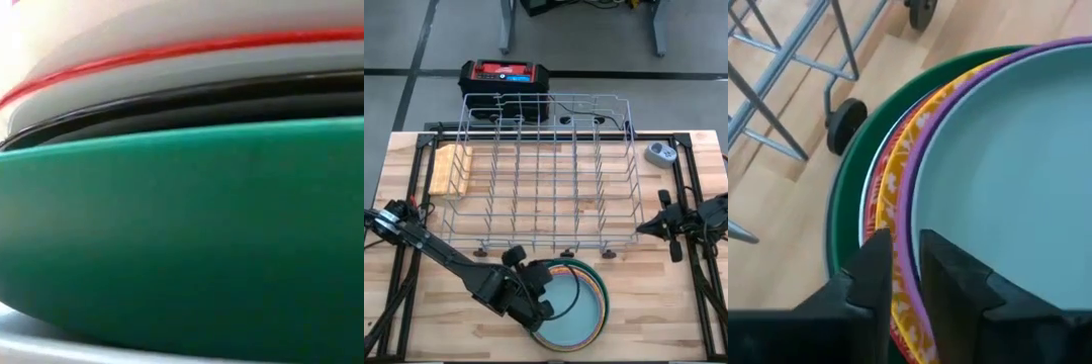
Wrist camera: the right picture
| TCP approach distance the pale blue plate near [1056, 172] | 0.07 metres |
